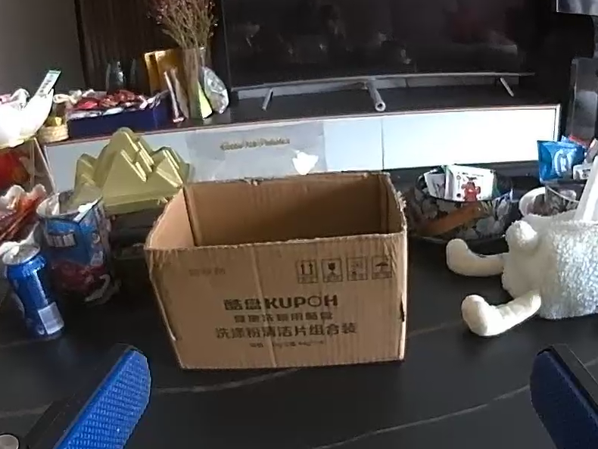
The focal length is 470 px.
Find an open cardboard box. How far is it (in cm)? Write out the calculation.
Position in the image: (288, 270)
Opposite edges: (150, 281), (408, 264)
Span in pixels = √((408 − 150)² + (281 − 264)²) = 259 px
True span ≈ 23.3 cm
Depth = focal length × true span ÷ span in pixels = 470 × 23.3 ÷ 259 = 42.3 cm
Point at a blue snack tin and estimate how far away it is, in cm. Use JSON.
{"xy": [78, 247], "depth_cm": 52.3}
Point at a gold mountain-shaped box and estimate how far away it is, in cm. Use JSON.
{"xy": [133, 172], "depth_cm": 63.3}
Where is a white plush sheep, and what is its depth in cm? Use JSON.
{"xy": [583, 270], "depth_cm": 45.6}
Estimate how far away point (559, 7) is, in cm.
153.5
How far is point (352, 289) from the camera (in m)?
0.409
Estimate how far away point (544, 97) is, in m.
1.640
